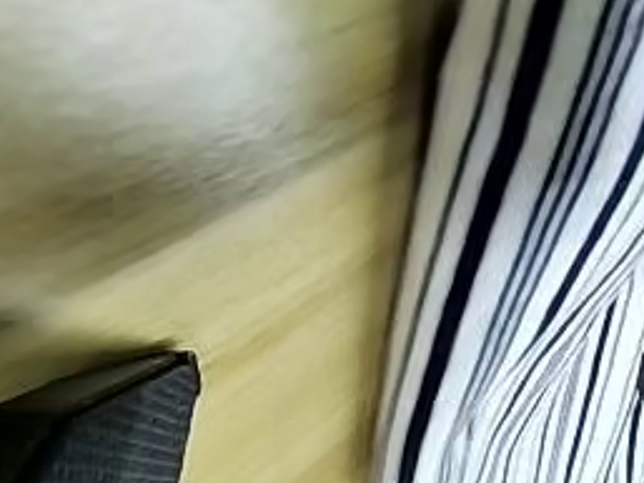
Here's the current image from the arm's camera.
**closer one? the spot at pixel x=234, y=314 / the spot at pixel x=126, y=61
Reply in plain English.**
The nearer one is the spot at pixel x=126, y=61.

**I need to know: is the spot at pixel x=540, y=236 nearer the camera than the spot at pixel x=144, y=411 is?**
nope

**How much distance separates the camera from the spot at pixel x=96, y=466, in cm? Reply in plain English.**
The camera is 7.9 centimeters from the spot at pixel x=96, y=466.

